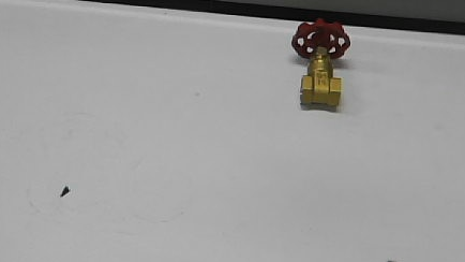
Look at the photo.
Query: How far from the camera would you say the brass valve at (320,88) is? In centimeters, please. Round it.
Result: 45 centimeters
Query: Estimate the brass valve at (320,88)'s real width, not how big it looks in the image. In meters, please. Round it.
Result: 0.03 meters
